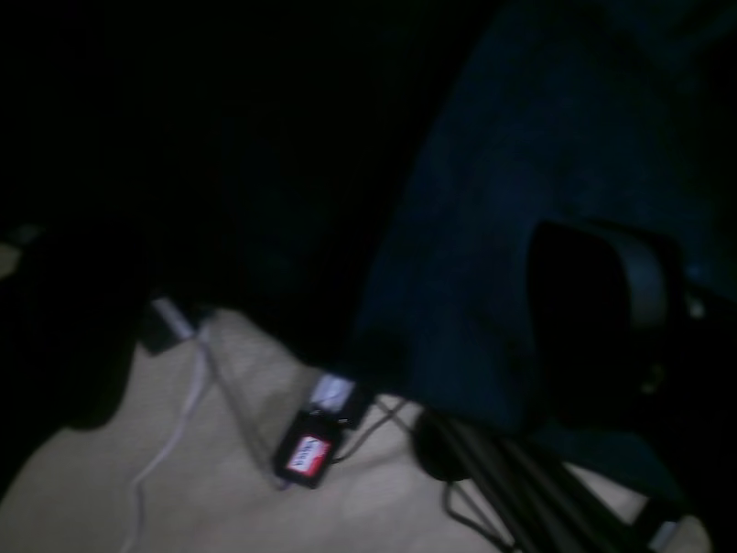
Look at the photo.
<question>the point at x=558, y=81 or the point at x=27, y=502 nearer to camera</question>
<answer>point at x=558, y=81</answer>
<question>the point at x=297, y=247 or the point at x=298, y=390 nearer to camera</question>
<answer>point at x=297, y=247</answer>
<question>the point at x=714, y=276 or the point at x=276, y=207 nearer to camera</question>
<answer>point at x=276, y=207</answer>
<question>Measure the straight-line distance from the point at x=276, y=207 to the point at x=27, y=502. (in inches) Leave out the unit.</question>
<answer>40.5</answer>
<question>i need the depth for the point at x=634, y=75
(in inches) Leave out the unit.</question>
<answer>5.8</answer>
